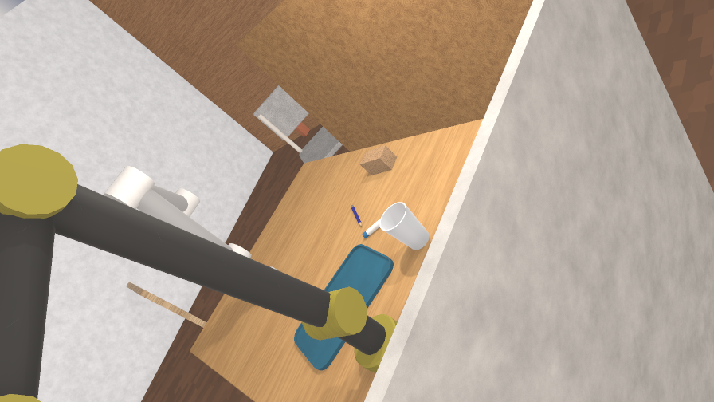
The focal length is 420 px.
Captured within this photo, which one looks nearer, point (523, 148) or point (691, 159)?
point (523, 148)

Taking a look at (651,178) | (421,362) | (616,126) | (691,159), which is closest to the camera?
(421,362)

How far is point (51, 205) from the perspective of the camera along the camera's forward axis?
48.5 centimetres

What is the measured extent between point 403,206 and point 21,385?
72.1cm

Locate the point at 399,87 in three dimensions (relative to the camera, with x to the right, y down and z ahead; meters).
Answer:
(0.150, -0.400, 1.482)

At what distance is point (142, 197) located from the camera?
1.060 meters

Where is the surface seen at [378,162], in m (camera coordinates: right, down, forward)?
(0.064, -0.118, 1.280)

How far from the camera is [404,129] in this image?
168.2 cm

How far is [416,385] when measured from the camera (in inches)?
14.85

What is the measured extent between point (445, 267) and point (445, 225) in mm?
44

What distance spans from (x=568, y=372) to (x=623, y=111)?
0.435 m

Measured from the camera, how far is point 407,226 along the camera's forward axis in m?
0.930

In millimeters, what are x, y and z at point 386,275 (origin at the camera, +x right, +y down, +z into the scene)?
(71, 176, 996)

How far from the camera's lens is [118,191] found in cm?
101.8

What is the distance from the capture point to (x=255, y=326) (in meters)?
1.296

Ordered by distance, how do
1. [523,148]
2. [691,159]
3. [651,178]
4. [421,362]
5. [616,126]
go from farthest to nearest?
[691,159]
[651,178]
[616,126]
[523,148]
[421,362]

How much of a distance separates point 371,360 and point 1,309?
23.32 inches

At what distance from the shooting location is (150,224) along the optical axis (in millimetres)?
575

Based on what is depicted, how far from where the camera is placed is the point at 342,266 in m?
1.147

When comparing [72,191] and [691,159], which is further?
[691,159]

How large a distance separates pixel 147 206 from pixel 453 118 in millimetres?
1022

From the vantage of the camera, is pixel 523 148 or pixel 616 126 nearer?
pixel 523 148

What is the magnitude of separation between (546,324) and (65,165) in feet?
2.019
